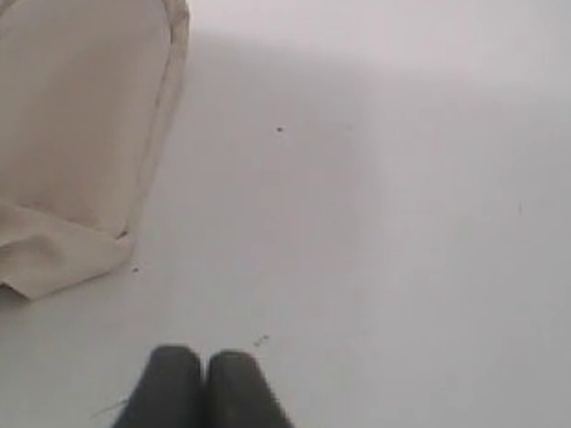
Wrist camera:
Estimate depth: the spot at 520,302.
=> Approximately 15.5 in
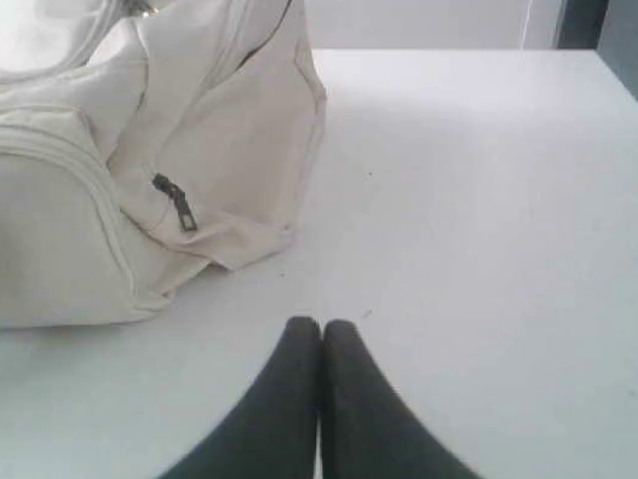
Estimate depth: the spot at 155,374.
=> Approximately 12.7 in
